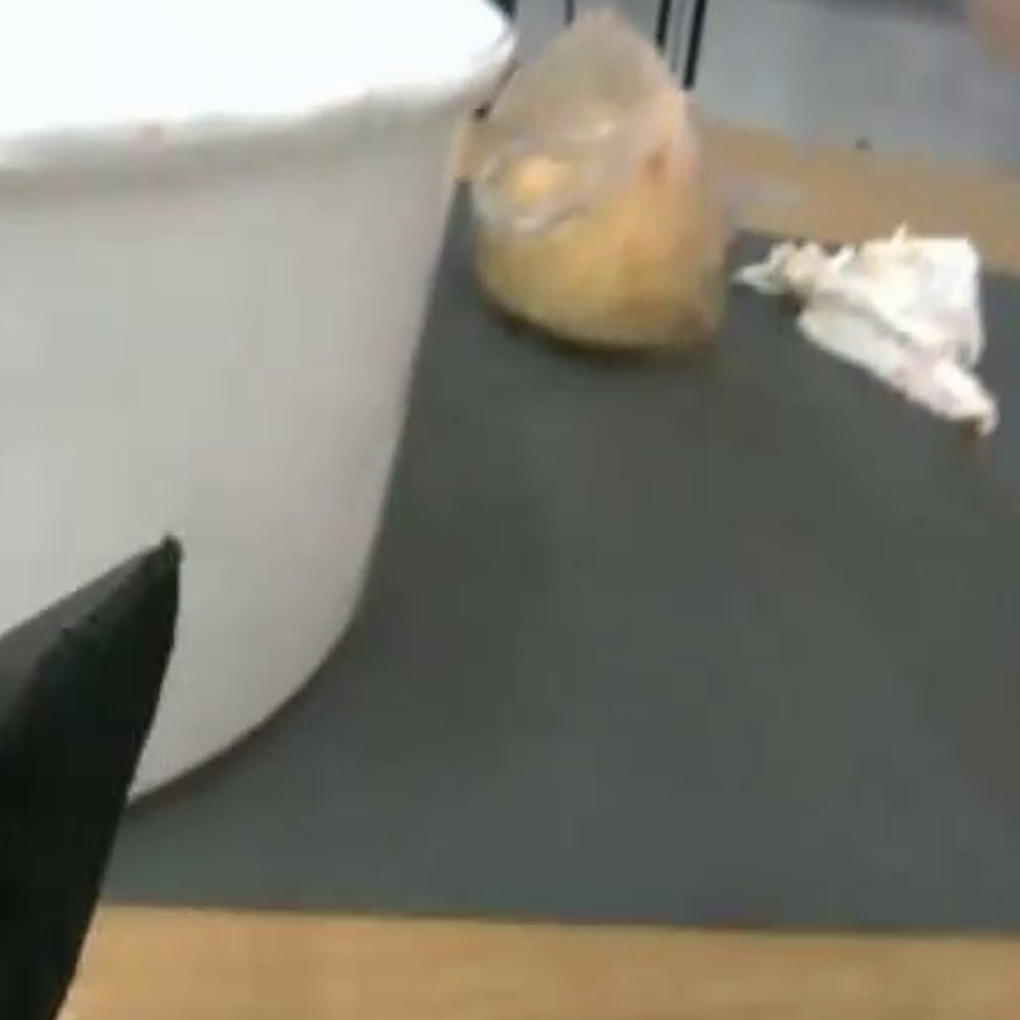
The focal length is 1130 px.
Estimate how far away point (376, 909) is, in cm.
18.3
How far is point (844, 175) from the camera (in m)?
0.732
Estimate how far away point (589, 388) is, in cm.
36.6
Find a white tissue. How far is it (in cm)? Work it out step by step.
Position in the image: (889, 304)
Opposite edges: (858, 364), (933, 239)
Apparent size = sqrt((933 - 858)^2 + (364 - 239)^2) = 146 px
Real size ≈ 5.4 cm
Distance = focal length * real size / apparent size = 1130 * 5.4 / 146 = 41.8 cm
